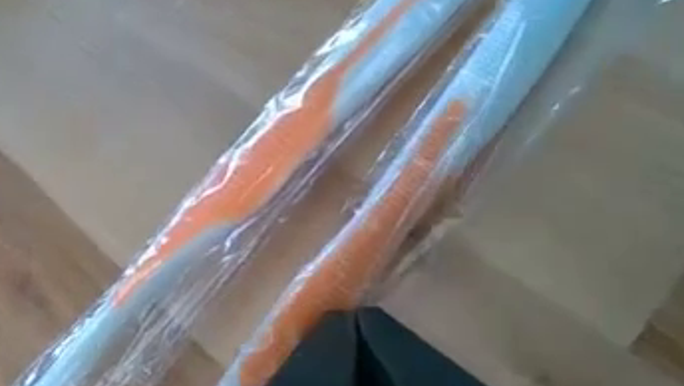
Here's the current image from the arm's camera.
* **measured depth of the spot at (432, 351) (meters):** 0.086
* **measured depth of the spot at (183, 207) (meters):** 0.132
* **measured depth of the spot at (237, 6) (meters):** 0.151
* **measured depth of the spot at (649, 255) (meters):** 0.105
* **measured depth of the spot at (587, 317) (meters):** 0.103
